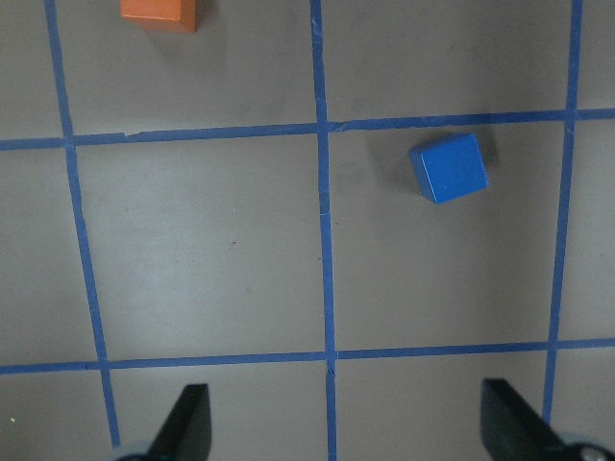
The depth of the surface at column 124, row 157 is 17.1 in.
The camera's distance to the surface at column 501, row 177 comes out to 17.2 in.
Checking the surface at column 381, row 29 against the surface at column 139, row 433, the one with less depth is the surface at column 381, row 29.
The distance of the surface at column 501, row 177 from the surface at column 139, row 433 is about 18.8 in.
